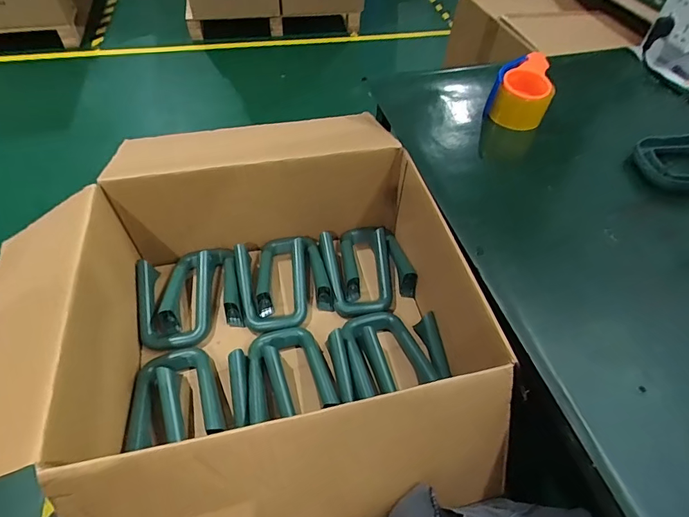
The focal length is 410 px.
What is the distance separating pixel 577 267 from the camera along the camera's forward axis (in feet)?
2.554

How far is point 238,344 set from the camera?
66.9cm

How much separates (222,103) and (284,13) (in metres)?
0.701

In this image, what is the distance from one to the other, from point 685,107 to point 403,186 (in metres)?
0.508

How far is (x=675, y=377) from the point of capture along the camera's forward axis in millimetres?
697

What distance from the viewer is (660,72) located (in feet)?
2.492

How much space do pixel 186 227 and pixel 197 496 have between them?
1.457 ft

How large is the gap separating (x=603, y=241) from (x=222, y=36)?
2269mm

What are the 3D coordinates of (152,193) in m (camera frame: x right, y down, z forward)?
(-0.303, -0.103, 0.642)

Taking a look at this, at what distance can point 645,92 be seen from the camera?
0.764 m

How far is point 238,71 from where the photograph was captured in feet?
6.691

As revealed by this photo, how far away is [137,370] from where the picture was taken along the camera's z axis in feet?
2.042

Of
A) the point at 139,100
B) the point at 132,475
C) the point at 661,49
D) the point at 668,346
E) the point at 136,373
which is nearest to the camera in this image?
the point at 132,475

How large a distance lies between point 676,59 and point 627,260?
0.427m

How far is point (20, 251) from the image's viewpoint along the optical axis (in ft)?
1.986

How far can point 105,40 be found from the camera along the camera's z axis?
217.1cm

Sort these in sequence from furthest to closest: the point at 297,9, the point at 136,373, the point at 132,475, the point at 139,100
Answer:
the point at 297,9, the point at 139,100, the point at 136,373, the point at 132,475

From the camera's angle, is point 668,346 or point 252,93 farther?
point 252,93

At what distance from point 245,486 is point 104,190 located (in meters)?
0.467

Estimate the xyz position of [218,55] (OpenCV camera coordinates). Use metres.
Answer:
(-0.659, -1.064, 2.144)

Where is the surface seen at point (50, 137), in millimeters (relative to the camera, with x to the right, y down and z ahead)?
(-1251, -515, 1738)

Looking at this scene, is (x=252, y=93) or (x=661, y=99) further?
(x=252, y=93)

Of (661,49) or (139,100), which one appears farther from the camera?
(139,100)
